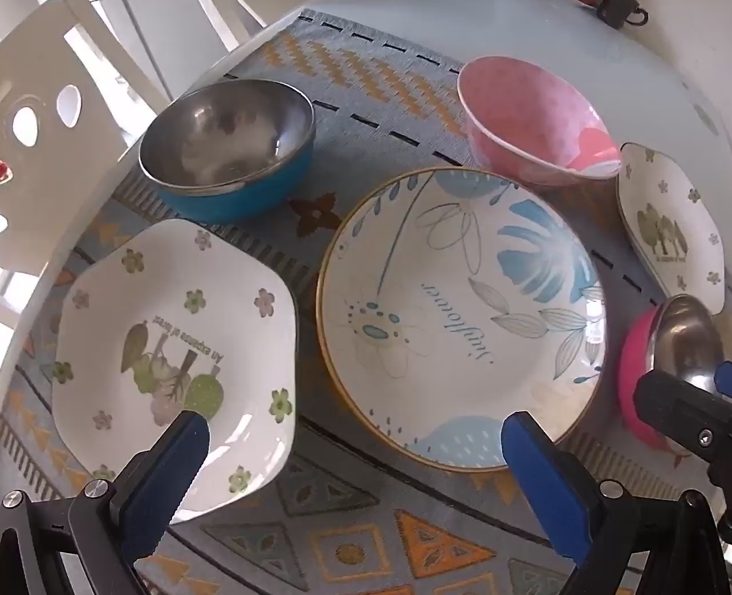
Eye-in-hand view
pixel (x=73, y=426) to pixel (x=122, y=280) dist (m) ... 0.11
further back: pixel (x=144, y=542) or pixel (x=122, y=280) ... pixel (x=122, y=280)
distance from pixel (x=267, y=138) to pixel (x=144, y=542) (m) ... 0.27
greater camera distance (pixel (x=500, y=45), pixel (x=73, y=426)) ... pixel (x=500, y=45)
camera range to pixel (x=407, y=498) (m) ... 0.20
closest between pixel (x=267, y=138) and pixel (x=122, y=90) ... pixel (x=267, y=138)
